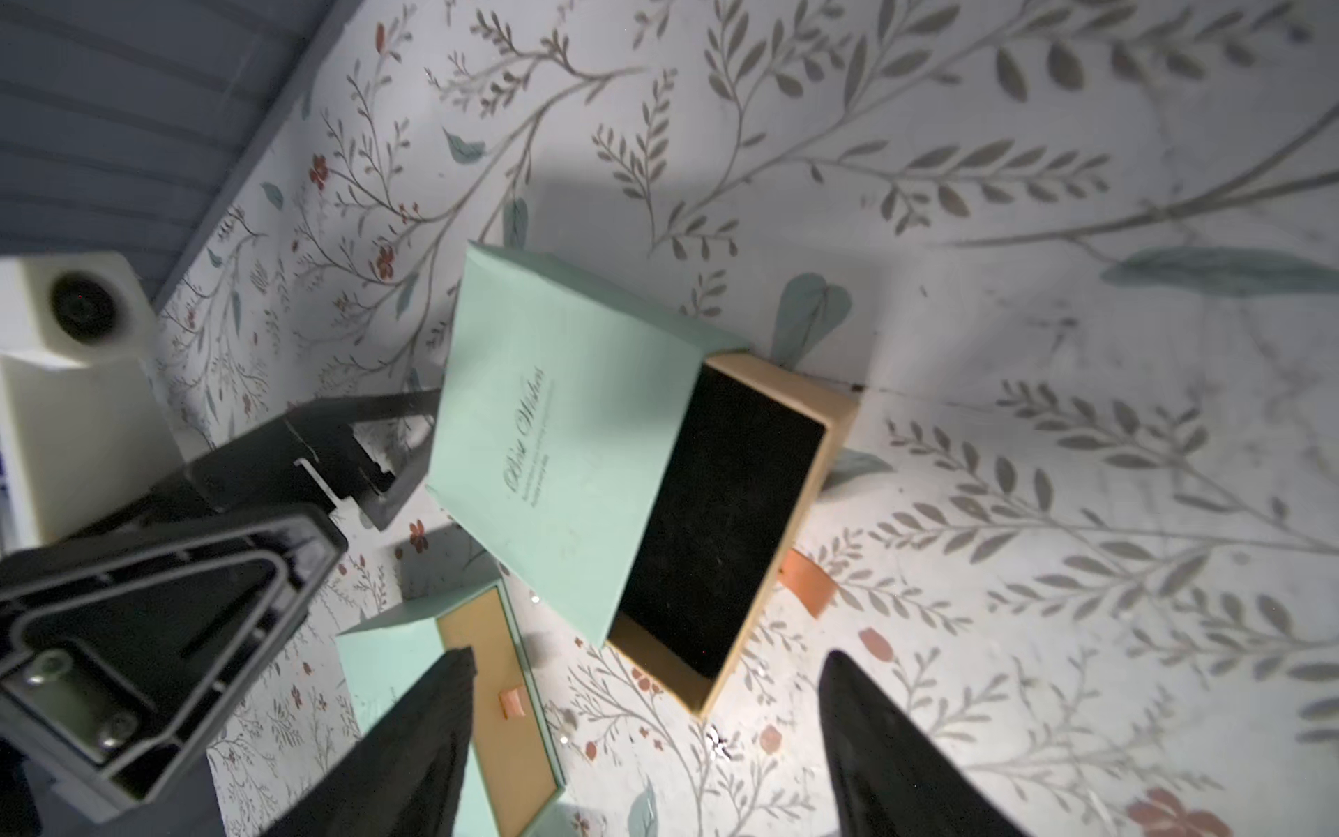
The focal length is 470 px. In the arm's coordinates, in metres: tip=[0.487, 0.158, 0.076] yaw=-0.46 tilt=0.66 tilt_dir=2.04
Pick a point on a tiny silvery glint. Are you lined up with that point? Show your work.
Tiny silvery glint: pixel (715, 741)
Going straight down, the gripper lands at: (757, 568)
Gap right in the picture ≈ -0.015 m
Gap up in the picture ≈ -0.063 m
Picture right, in the arm's axes = (cos(yaw), sin(yaw)) = (cos(-0.46), sin(-0.46)) = (0.896, -0.444)
Picture up, in the arm's axes = (-sin(yaw), cos(yaw)) = (0.444, 0.896)
Move = gap right × picture right + gap up × picture up = -0.015 × (0.896, -0.444) + (-0.063) × (0.444, 0.896) = (-0.041, -0.050) m
New position = tip + move = (0.487, 0.158) + (-0.041, -0.050) = (0.446, 0.108) m
Distance to move = √((-0.041)² + (-0.050)²) = 0.065 m
Lined up (within 0.02 m)? 0.065 ≥ 0.02, so no
